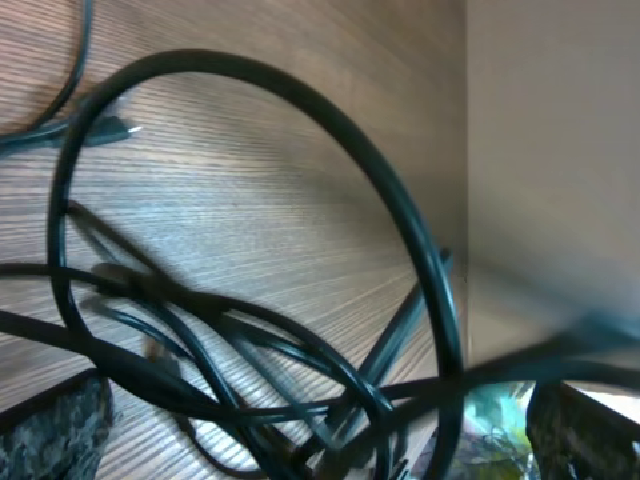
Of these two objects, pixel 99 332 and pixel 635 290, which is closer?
pixel 99 332

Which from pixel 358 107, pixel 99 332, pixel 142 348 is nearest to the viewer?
pixel 99 332

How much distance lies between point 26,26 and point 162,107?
67 mm

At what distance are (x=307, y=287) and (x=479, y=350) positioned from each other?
61.2 cm

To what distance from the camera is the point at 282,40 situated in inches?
12.41

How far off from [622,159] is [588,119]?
0.081 metres

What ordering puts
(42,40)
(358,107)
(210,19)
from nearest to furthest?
(42,40), (210,19), (358,107)

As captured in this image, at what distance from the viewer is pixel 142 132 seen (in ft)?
0.722

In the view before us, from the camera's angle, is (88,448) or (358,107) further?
(358,107)

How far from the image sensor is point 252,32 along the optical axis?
288 millimetres

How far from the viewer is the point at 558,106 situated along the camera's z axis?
0.702 metres

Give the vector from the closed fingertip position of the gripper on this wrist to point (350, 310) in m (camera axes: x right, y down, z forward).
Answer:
(0.029, 0.034, 0.323)

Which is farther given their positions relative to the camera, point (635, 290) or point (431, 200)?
point (635, 290)

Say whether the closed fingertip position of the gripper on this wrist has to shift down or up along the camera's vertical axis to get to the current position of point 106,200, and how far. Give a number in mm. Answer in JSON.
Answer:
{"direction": "up", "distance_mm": 52}

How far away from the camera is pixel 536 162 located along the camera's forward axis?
28.77 inches

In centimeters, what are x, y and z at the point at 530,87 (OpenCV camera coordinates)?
(35.6, -25.8, 72.3)

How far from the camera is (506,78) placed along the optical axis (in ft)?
2.433

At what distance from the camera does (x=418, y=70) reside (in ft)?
1.829

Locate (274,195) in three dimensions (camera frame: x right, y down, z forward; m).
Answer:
(-0.033, -0.032, 0.313)

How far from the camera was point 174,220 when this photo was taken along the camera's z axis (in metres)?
0.238

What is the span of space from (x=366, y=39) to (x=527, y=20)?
44.9cm

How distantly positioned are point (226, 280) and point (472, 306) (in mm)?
669

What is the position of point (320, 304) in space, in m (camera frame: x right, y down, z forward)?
(0.001, 0.056, 0.372)

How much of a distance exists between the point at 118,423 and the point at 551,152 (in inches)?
29.13

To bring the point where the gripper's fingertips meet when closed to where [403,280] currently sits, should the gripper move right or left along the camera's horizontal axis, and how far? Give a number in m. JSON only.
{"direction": "right", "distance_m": 0.103}

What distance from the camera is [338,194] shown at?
0.391 m

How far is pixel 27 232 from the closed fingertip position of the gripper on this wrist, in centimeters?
14.9
